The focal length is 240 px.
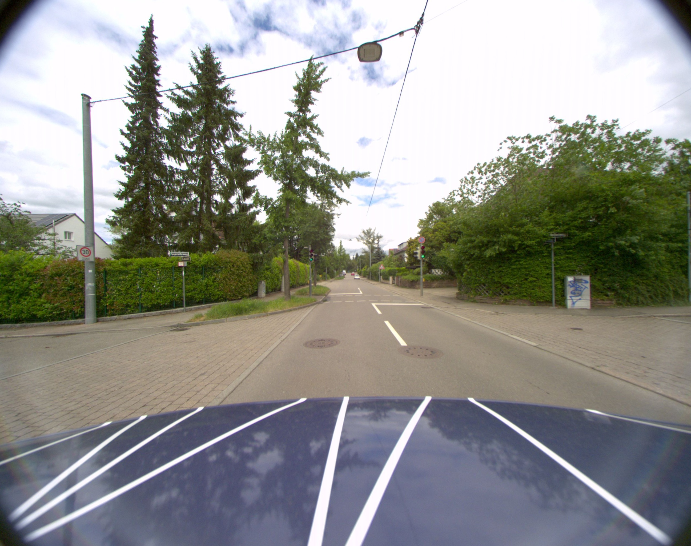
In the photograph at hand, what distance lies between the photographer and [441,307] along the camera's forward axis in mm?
11498

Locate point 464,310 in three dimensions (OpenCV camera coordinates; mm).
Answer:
(4987, 1469, 10292)

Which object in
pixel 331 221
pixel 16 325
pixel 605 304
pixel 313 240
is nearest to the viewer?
pixel 605 304

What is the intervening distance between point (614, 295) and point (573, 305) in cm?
138

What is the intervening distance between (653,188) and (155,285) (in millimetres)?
18130

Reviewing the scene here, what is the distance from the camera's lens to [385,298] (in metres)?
16.4

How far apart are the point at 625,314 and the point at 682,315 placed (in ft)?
4.03

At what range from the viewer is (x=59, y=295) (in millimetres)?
9927

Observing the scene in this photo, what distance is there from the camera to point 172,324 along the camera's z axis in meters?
9.48

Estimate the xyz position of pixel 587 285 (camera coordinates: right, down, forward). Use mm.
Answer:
(8331, 340, 8406)

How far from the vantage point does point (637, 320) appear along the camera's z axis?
7.22 meters

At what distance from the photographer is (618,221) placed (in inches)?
304

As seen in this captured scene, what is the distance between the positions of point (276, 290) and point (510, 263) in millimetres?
16012

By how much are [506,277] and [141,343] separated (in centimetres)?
1305

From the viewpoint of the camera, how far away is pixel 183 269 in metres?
11.2

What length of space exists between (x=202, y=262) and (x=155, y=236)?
316 cm

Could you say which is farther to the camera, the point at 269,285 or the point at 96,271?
the point at 269,285

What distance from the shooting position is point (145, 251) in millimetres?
12300

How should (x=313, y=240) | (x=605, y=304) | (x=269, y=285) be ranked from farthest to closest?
(x=313, y=240), (x=269, y=285), (x=605, y=304)

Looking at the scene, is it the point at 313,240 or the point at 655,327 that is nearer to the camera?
the point at 655,327

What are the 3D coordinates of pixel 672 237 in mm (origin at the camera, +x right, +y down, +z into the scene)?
(11298, -1320, 8429)

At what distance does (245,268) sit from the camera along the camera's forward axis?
46.2 feet

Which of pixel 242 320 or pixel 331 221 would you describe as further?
pixel 331 221
